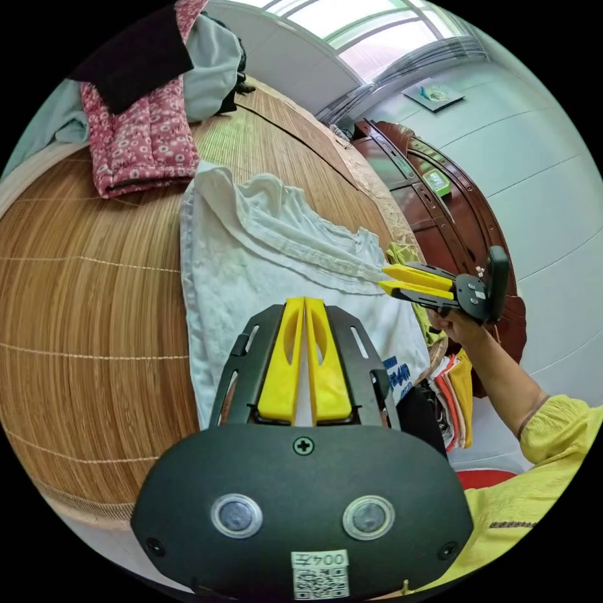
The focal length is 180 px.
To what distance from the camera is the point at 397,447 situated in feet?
0.138

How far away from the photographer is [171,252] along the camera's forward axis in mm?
153

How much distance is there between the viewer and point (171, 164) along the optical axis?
0.148 m

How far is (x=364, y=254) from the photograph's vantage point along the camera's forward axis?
49.5cm

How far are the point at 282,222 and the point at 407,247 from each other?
2.315ft

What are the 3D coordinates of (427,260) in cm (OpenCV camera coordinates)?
(78.4, -25.4, 96.5)

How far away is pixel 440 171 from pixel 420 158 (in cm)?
25.4

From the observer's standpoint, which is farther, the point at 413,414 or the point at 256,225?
the point at 413,414

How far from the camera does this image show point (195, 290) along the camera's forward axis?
152mm

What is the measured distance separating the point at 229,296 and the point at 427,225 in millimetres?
1305

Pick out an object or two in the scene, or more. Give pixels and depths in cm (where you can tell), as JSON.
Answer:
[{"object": "white t-shirt", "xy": [249, 278], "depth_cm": 19.6}, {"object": "bamboo mat", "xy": [74, 278]}]

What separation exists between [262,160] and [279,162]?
0.233 ft

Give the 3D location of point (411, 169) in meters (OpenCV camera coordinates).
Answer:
(0.866, -1.046, 1.067)

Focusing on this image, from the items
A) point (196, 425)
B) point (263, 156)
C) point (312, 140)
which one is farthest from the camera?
point (312, 140)

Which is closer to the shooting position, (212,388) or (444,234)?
(212,388)

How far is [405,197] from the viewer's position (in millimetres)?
1076

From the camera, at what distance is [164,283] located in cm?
13.9

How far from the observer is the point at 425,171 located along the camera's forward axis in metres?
1.072
